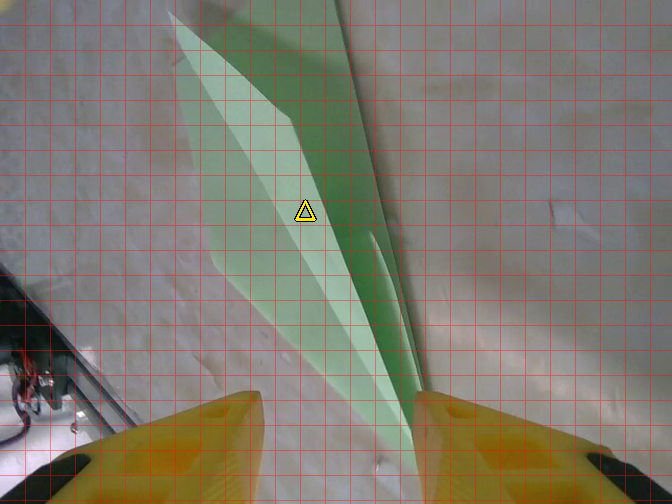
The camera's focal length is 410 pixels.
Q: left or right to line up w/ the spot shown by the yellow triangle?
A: Left
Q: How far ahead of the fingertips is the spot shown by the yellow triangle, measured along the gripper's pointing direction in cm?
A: 8.4 cm
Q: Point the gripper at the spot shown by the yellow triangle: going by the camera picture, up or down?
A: Up
